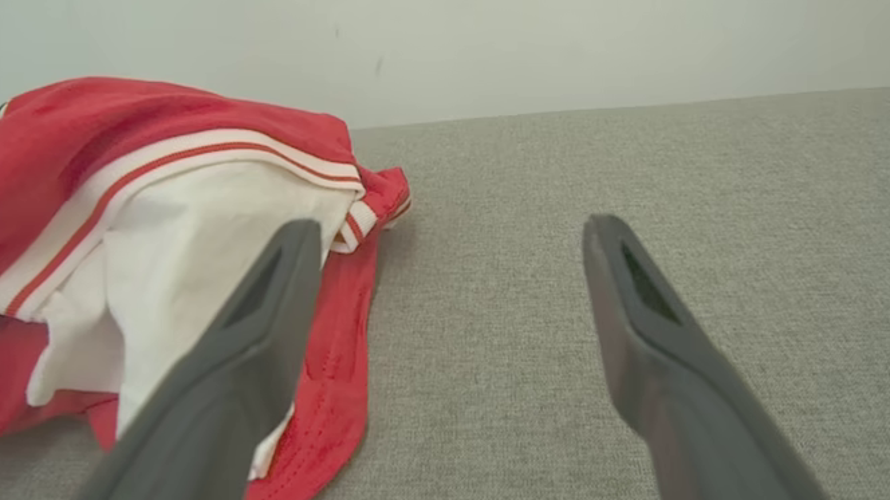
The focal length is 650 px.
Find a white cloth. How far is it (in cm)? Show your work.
Position in the image: (132, 307)
Edges: (28, 399), (291, 174)
Apparent size = √((291 - 28)² + (399 - 174)²) = 346 px
True size ≈ 11.3 cm
Depth = focal length · true size / apparent size = 650 · 11.3 / 346 = 21.2 cm
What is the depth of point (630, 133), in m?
0.407
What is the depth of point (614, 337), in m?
0.091
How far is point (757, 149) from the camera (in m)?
0.369
